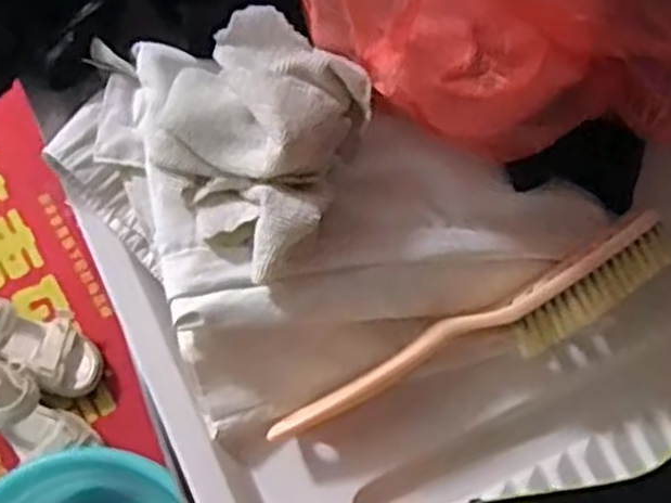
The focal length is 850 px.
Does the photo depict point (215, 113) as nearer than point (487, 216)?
Yes

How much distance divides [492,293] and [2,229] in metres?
1.169

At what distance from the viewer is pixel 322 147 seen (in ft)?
1.324

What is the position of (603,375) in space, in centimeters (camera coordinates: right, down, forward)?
(14.4, 6.7, 45.8)

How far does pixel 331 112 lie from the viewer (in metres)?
0.400

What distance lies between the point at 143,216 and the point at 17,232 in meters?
1.078

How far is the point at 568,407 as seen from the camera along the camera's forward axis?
45.5cm

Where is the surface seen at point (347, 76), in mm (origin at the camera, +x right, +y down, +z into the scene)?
(6, -83, 405)

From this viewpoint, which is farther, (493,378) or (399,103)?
(493,378)

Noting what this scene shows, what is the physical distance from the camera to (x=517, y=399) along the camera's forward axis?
1.483 ft

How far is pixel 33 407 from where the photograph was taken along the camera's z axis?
1232mm

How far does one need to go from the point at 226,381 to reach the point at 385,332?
0.279 feet

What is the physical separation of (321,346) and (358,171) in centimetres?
9.2

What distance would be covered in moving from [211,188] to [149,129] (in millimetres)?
50

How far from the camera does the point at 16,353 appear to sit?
128.0cm

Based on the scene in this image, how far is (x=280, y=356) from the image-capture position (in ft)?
1.420

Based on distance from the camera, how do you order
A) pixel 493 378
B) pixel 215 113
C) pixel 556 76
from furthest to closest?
pixel 493 378 > pixel 215 113 > pixel 556 76

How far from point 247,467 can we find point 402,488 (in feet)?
0.264

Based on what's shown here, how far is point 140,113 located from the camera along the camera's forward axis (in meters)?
0.448

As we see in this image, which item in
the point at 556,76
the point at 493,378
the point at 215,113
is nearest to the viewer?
the point at 556,76

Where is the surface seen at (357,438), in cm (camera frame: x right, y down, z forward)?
(1.1, 9.7, 44.1)

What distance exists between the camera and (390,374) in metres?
0.421

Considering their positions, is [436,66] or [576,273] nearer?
[436,66]
